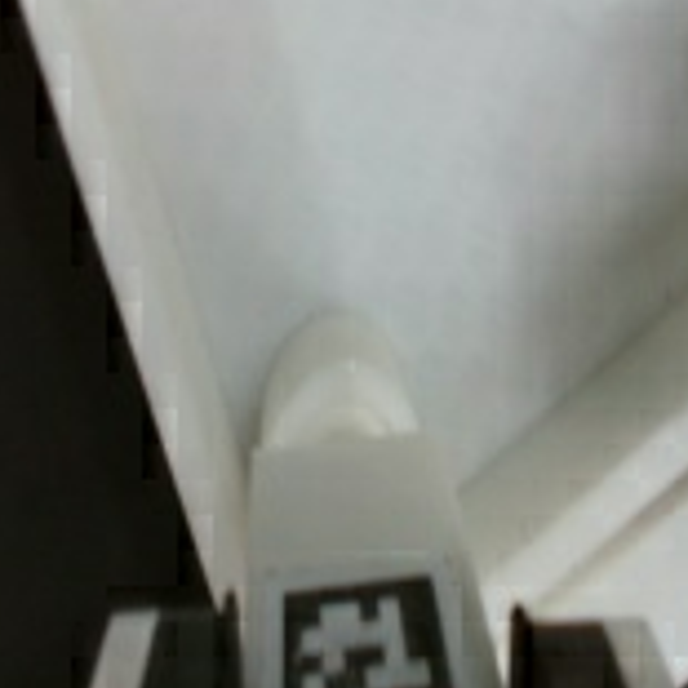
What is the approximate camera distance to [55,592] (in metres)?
0.156

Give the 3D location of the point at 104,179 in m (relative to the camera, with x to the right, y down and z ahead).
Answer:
(-0.041, -0.016, 0.119)

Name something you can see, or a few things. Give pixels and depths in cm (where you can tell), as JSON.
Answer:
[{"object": "leg", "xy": [361, 628]}, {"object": "tabletop floor", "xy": [357, 73], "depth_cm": 14.6}]

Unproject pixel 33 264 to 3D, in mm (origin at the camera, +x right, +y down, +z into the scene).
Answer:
(-65, -9, 146)

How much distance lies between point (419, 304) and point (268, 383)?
0.034 meters

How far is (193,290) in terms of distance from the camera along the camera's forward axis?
148 millimetres

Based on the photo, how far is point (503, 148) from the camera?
0.151m

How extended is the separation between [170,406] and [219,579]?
0.020 meters

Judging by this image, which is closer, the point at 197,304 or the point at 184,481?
the point at 184,481

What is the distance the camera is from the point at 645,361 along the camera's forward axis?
15.0 centimetres

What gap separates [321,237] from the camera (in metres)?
0.149

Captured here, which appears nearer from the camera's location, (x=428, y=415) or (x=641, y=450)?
(x=641, y=450)

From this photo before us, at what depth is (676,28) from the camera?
0.495 feet

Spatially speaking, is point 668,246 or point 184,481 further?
point 668,246

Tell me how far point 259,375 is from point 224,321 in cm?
1.0

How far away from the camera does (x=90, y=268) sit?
14.8 centimetres

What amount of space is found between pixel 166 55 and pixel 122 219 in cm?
3.1

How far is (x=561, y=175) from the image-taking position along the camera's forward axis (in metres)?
0.152
